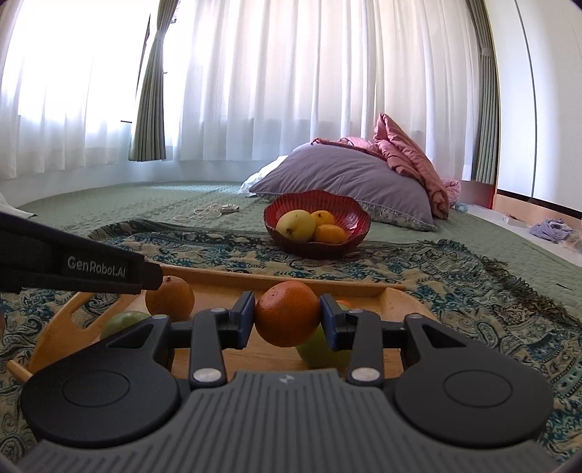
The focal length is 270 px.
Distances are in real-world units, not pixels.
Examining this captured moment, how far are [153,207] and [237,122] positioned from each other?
0.939m

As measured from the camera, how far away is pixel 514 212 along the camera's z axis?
110.9 cm

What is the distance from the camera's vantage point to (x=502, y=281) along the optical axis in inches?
14.80

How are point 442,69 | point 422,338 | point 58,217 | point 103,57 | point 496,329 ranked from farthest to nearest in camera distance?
1. point 442,69
2. point 103,57
3. point 58,217
4. point 496,329
5. point 422,338

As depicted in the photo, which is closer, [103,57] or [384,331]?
[384,331]

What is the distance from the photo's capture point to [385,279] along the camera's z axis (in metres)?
0.383

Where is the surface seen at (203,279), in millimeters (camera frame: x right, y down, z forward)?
(-109, 62, 336)

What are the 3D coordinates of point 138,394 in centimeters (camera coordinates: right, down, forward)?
(-3.3, 3.6, 4.5)

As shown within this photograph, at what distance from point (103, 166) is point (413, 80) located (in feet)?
6.399

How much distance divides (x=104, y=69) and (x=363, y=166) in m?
1.510

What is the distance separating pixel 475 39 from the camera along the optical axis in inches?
47.06

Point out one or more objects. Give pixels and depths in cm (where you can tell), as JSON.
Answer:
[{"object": "purple pillow", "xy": [345, 182], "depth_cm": 88.8}, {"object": "pink blanket", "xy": [410, 160], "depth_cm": 95.9}, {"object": "red ribbed bowl", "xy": [316, 210]}, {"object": "brownish round fruit", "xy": [170, 299], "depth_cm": 23.8}, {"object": "yellow pear", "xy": [295, 226], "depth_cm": 48.8}, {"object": "round orange", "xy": [287, 317], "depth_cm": 11.9}]

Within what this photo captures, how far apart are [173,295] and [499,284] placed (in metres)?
0.509

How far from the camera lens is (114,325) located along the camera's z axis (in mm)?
156

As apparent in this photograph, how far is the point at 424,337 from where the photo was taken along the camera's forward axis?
0.072m

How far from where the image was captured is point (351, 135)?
4.930ft

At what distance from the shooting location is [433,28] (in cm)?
123.2

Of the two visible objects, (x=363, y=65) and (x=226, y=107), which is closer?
(x=363, y=65)
